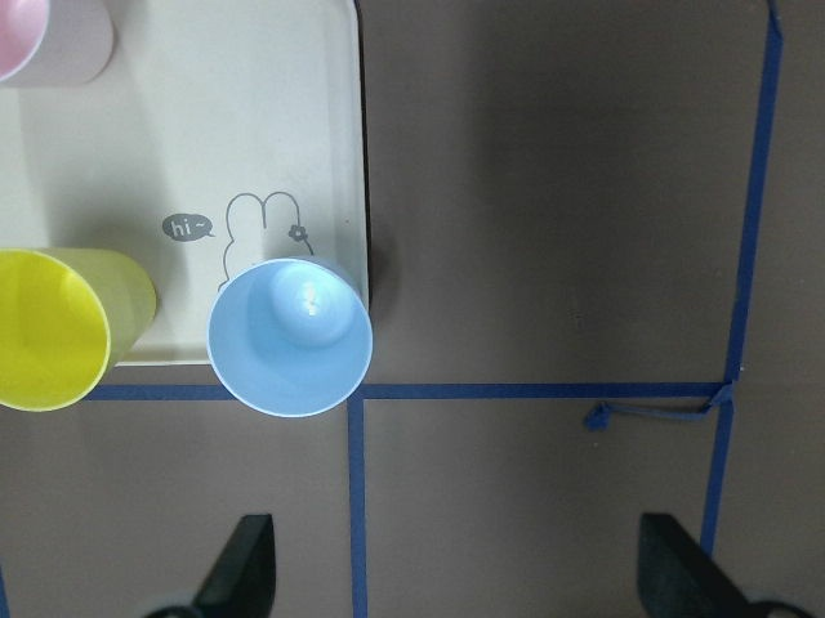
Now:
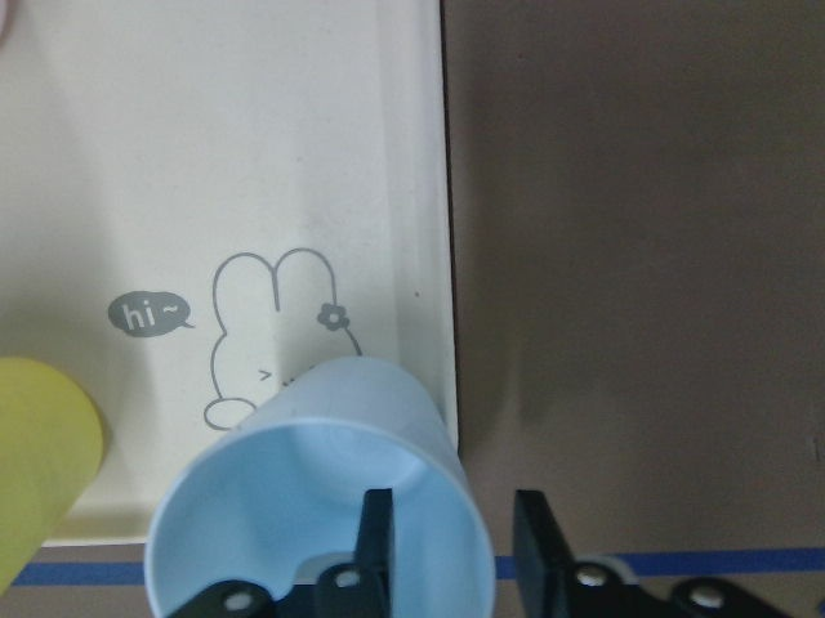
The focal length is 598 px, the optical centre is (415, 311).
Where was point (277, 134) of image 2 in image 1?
[268, 124]
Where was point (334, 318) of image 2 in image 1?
[298, 234]
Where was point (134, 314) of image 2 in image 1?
[178, 227]
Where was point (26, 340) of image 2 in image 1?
[110, 241]
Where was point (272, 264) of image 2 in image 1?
[262, 200]
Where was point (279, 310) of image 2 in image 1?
[265, 228]
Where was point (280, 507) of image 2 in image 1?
[264, 338]
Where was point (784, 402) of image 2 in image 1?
[558, 293]
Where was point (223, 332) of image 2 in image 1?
[231, 240]
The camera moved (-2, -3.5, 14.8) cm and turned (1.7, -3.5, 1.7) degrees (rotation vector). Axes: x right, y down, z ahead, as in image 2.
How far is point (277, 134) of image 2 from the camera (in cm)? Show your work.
Match in image 1: (268, 124)
Lens distortion: small
With the camera's turn undone = (268, 124) rotated by (-1.7, 3.5, -1.7) degrees = (302, 149)
Parallax in x = 302 - 277 = 25 px
Pixels from centre = 302 - 415 = -113 px
Depth = (focal length · move right - pixels from centre · move ahead) / parallax = (598 · (-2) - (-113) · 14.8) / 25 = (-1196 - (-1672.4)) / 25 = 476.4 / 25 = 19.1 cm
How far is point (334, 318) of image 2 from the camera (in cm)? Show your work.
Match in image 1: (298, 234)
Lens distortion: small
With the camera's turn undone = (298, 234) rotated by (-1.7, 3.5, -1.7) degrees = (334, 256)
Parallax in y = 256 - 318 = -62 px
Pixels from centre = 256 - 311 = -55 px
Depth = (focal length · move down - pixels from centre · move ahead) / parallax = (598 · (-3.5) - (-55) · 14.8) / (-62) = (-2093 - (-814)) / (-62) = -1279 / (-62) = 20.6 cm
